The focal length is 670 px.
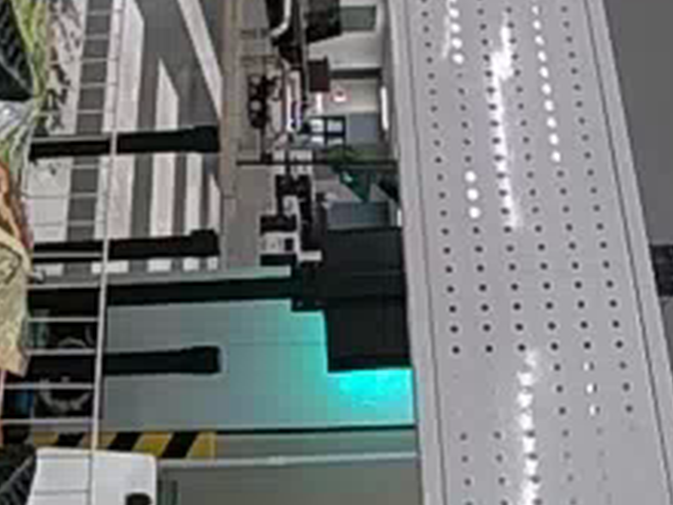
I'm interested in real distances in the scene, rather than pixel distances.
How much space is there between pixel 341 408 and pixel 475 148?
1.620 metres

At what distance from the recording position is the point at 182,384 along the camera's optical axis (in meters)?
2.122

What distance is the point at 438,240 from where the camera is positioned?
1.816ft

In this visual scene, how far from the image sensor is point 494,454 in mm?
495

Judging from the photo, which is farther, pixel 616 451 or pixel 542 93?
pixel 542 93

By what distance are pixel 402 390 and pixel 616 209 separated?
161.9 centimetres

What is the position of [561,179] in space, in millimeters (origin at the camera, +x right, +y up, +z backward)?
(192, 63, -582)

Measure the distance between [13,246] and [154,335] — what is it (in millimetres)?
1796

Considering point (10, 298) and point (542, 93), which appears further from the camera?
point (542, 93)

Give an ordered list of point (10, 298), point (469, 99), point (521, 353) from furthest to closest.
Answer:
point (469, 99) → point (521, 353) → point (10, 298)

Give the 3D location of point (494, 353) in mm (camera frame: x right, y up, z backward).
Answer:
(121, -79, -520)

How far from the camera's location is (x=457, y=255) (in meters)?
0.548

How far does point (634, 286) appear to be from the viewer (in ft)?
1.777

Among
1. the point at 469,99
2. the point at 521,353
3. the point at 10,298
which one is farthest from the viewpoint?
the point at 469,99

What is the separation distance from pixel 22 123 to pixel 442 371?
1.245ft

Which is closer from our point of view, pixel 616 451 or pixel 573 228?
pixel 616 451

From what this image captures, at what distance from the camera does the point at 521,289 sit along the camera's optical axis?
53.8 centimetres

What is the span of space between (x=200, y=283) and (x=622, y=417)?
109.3 cm

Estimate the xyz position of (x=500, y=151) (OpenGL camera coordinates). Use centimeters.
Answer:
(14.3, 8.8, -59.5)

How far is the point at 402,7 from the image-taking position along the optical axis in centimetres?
65.2

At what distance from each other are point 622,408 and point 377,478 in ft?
5.342

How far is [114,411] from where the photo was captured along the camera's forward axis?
82.32 inches

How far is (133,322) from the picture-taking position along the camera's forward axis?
2187 mm
